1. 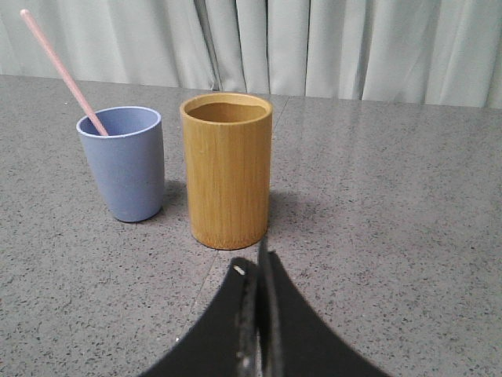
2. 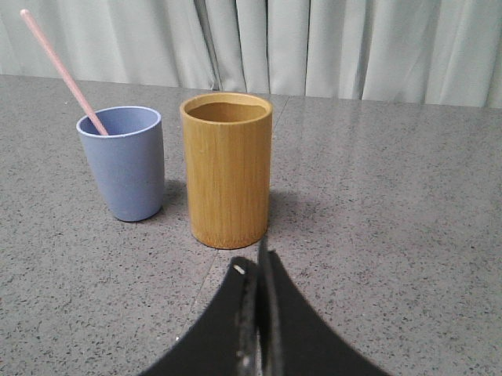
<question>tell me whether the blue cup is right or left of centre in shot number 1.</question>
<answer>Left</answer>
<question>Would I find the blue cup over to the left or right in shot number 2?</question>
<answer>Left</answer>
